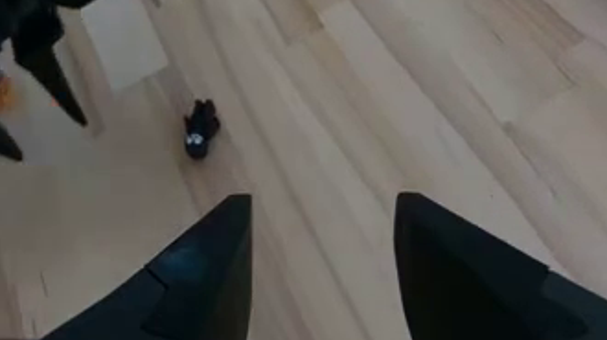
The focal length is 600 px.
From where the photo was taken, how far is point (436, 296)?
0.088m

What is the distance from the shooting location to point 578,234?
29.5 cm

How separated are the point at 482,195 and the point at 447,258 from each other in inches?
9.37

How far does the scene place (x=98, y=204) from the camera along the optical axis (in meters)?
0.342

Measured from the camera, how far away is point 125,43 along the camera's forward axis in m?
0.394

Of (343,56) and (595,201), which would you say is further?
(343,56)

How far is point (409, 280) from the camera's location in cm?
10.0

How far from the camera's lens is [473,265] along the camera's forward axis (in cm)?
7.9

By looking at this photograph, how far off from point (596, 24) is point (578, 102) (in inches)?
2.14

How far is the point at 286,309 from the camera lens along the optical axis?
0.300 m

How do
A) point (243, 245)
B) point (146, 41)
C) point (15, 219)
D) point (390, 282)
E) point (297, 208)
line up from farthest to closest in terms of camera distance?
point (146, 41) → point (15, 219) → point (297, 208) → point (390, 282) → point (243, 245)

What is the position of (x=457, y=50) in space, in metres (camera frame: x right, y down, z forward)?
(0.088, -0.070, 0.350)

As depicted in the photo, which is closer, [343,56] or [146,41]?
[343,56]

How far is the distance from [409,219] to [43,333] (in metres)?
0.274

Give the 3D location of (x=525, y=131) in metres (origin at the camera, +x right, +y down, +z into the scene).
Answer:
(0.116, -0.021, 0.323)

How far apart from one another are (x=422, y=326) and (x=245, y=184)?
24.4 cm

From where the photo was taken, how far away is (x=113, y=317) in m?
0.064

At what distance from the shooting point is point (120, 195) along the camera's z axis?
343 mm

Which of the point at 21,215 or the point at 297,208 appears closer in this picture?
the point at 297,208

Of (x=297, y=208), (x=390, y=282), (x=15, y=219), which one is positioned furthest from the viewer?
(x=15, y=219)

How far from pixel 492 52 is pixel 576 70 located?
0.045 m

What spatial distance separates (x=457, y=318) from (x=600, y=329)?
0.021 meters

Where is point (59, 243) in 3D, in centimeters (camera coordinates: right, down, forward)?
(-13.7, 4.1, 33.5)
